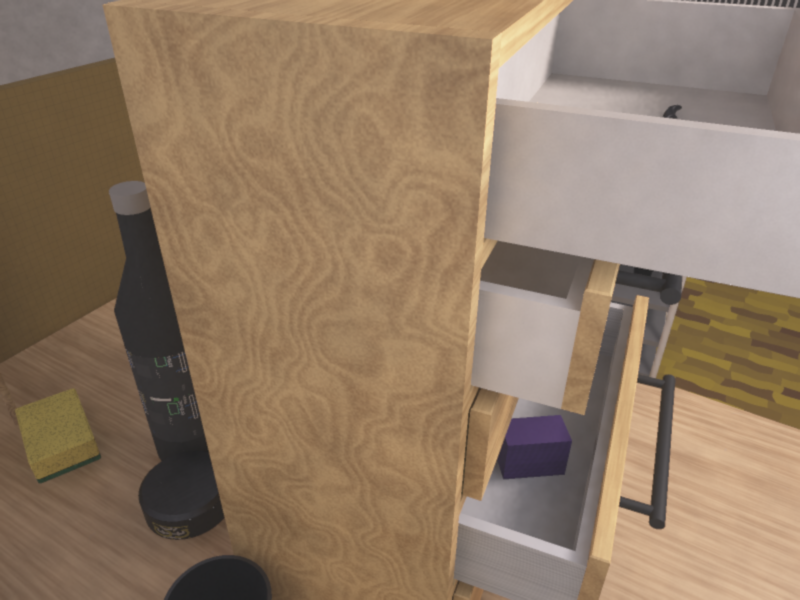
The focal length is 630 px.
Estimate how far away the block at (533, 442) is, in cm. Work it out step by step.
Actual size ≈ 4.8 cm
Edge pixels: (531, 417), (536, 476)
Size in the image = √((536 − 531)² + (476 − 417)²) = 59 px
Distance = focal length × actual size ÷ size in the image = 630 × 4.8 ÷ 59 = 51.3 cm
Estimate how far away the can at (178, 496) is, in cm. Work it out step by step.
Actual size ≈ 8.3 cm
Edge pixels: (169, 457), (188, 538)
Size in the image = √((188 − 169)² + (538 − 457)²) = 83 px
Distance = focal length × actual size ÷ size in the image = 630 × 8.3 ÷ 83 = 63.0 cm
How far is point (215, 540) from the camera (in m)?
0.59
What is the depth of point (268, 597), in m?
0.47
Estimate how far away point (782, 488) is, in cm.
64.5
